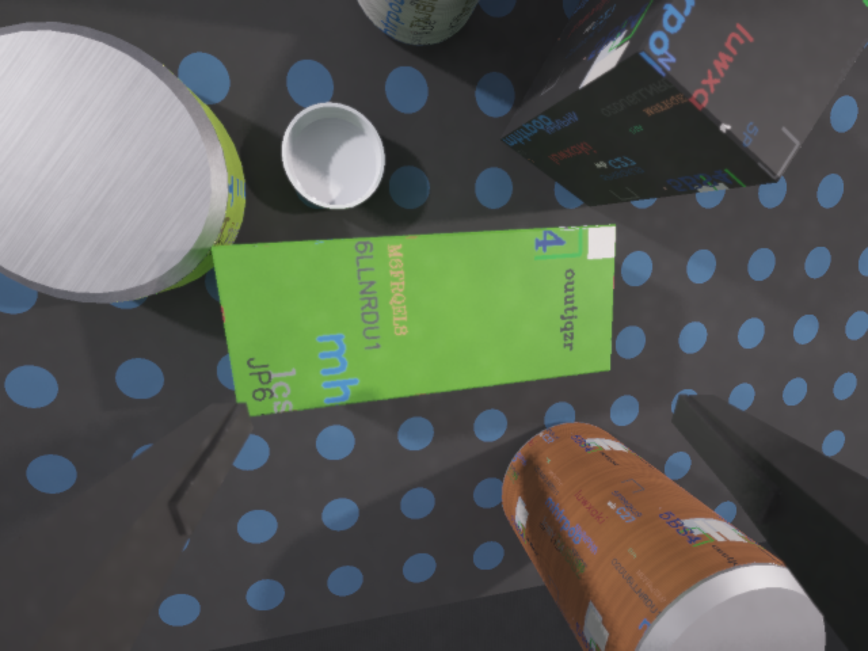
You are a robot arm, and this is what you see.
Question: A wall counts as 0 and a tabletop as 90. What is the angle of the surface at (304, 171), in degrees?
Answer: 89°

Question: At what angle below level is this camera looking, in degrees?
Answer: 73°

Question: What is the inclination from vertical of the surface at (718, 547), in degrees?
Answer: 0°

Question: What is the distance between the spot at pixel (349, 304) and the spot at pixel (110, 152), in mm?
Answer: 87 mm

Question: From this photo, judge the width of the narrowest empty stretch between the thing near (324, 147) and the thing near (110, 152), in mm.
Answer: 17 mm

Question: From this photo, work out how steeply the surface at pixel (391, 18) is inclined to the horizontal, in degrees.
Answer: 90°

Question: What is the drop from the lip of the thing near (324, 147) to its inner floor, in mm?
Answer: 12 mm

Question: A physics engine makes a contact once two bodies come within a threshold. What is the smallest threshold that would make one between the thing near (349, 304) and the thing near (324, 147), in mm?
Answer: 12 mm

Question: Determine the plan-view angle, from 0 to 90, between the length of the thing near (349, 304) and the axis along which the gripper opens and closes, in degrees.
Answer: 2°

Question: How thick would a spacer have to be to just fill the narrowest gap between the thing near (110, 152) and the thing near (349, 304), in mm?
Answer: 4 mm

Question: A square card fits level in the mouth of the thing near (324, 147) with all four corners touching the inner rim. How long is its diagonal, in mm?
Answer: 36 mm

